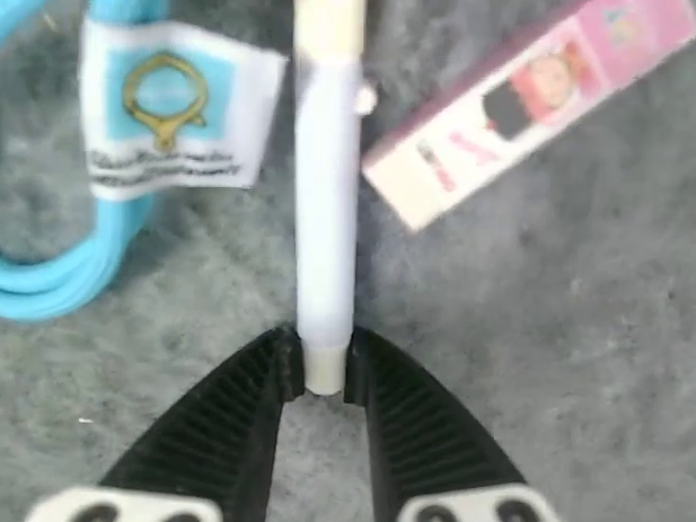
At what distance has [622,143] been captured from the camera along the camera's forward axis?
110mm

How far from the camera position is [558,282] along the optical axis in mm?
121

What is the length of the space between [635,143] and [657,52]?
0.027 metres

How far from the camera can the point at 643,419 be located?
0.137 m

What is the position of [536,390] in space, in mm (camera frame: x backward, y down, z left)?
(-132, 34, -49)

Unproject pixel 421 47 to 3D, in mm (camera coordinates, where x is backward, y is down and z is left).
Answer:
(-101, -42, -15)

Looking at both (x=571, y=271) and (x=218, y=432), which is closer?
(x=218, y=432)

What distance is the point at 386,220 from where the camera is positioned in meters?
0.114

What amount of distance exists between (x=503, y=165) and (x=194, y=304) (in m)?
0.075

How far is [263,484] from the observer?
9.5cm

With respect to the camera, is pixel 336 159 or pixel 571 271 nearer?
pixel 336 159

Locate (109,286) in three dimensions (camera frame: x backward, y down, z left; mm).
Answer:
(-116, 6, 54)

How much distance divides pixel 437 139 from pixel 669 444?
0.379 feet

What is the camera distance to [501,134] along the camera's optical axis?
0.298 ft

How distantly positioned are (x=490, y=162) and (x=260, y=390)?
6.3cm

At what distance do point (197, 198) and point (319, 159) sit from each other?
0.097 feet

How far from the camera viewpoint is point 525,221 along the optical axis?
0.115 meters

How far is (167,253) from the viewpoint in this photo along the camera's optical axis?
0.374 feet

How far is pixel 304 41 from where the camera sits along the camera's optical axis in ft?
0.301

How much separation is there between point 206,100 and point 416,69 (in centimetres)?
4.2
